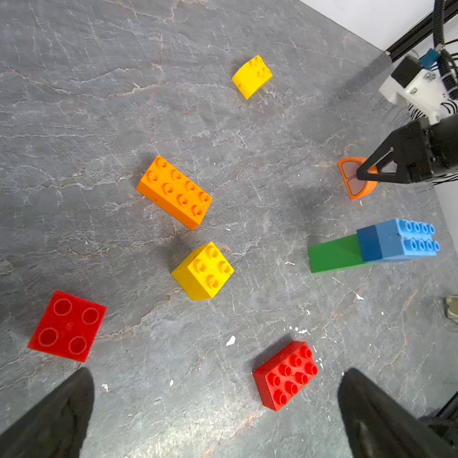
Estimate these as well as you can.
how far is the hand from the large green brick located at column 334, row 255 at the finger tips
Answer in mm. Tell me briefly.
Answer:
242mm from the fingertips.
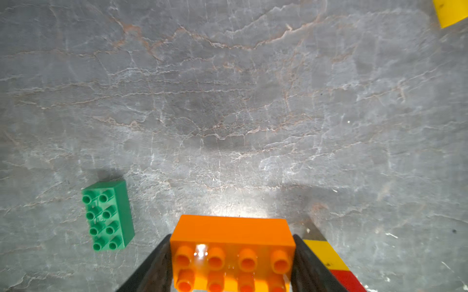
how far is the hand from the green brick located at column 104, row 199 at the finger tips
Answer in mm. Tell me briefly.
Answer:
141mm from the fingertips.
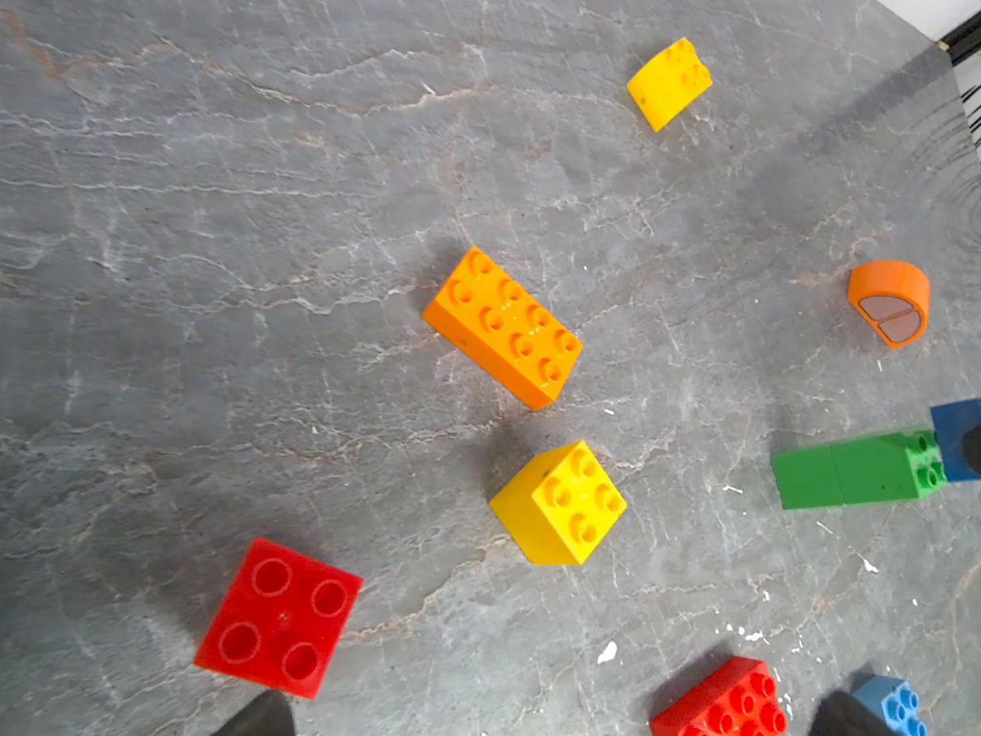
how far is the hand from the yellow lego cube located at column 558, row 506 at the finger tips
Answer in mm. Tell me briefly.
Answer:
99mm from the fingertips.
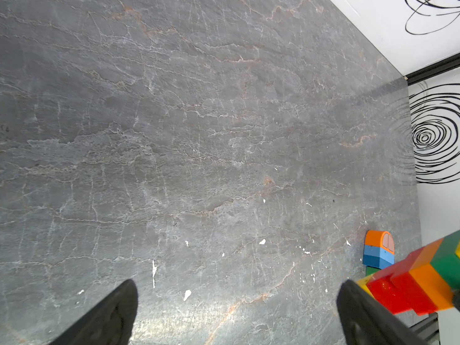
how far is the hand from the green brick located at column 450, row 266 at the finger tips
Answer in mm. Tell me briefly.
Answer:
176mm from the fingertips.
